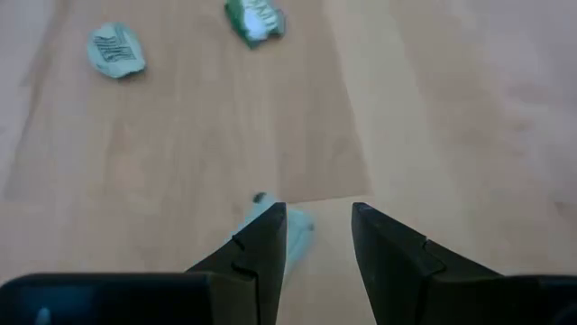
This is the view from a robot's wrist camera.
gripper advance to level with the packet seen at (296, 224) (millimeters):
26
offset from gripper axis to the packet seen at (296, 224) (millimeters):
8 to the left, then 22 down
